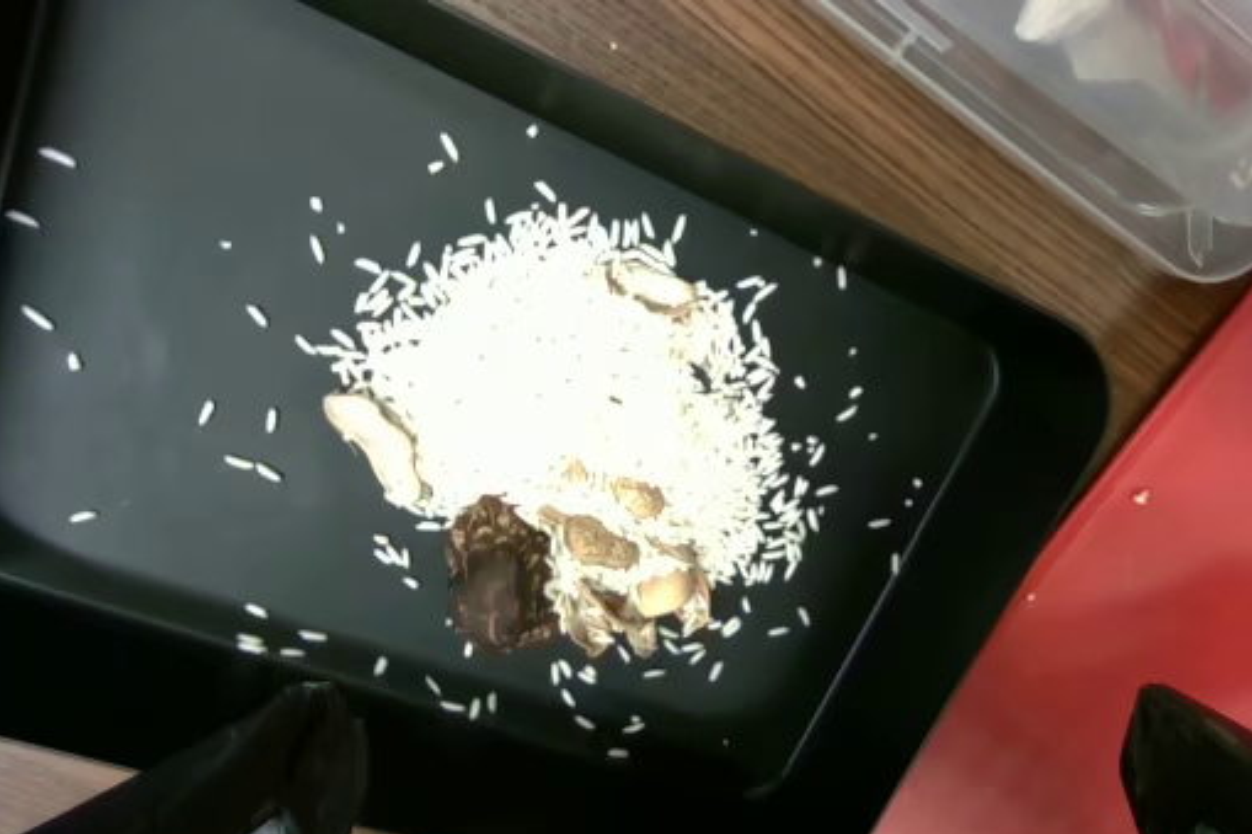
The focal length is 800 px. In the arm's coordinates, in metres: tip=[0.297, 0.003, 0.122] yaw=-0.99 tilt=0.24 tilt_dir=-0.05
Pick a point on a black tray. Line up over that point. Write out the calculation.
Black tray: at (232, 109)
Going straight down, the gripper lands at: (676, 449)
Error right in the picture ≈ -0.102 m
Error up in the picture ≈ 0.082 m
Picture right, in the arm's axes = (cos(yaw), sin(yaw)) = (cos(-0.99), sin(-0.99)) = (0.549, -0.836)
Picture up, in the arm's axes = (-sin(yaw), cos(yaw)) = (0.836, 0.549)
Move = error right * picture right + error up * picture up = -0.102 * (0.549, -0.836) + 0.082 * (0.836, 0.549) = (0.013, 0.130) m
New position = tip + move = (0.297, 0.003) + (0.013, 0.130) = (0.310, 0.133) m
Length of the move = sqrt(0.013^2 + 0.130^2) = 0.131 m
Already lined up (within 0.02 m)? 0.131 >= 0.02, so no
